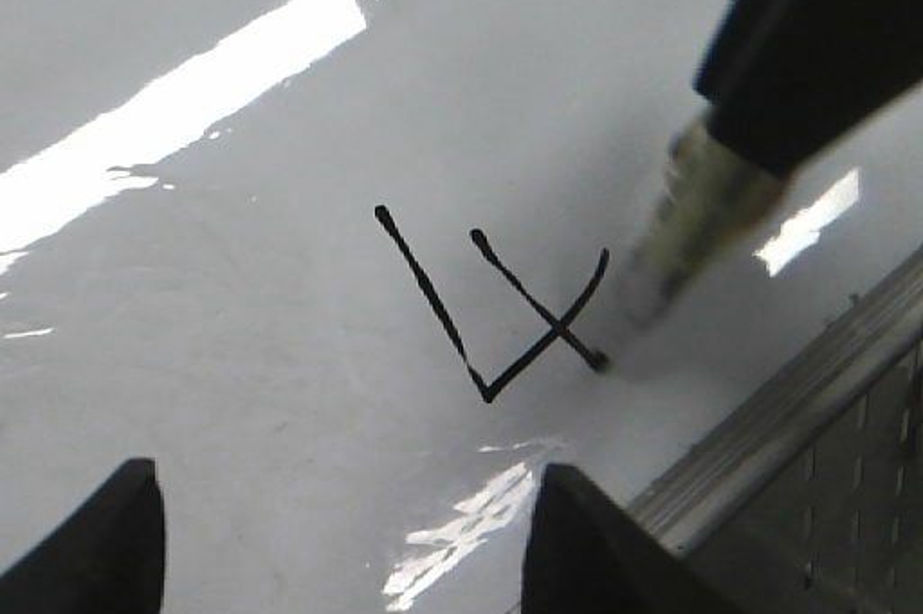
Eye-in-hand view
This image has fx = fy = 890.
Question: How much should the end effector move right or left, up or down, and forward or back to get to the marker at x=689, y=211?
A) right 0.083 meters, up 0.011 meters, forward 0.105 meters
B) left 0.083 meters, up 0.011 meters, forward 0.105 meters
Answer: A

